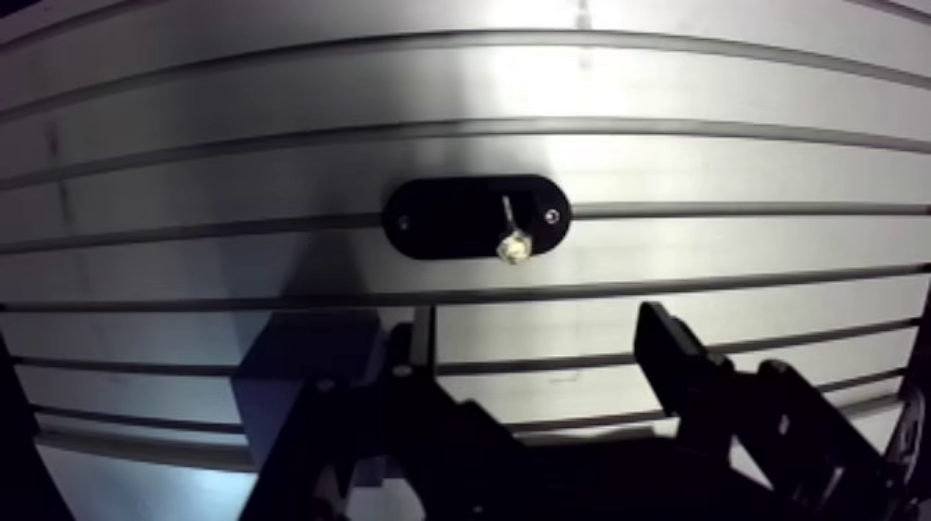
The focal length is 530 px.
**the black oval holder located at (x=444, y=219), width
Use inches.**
1.7 in

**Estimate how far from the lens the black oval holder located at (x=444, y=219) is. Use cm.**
29.2 cm

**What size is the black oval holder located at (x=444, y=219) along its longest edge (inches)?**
4.1 in

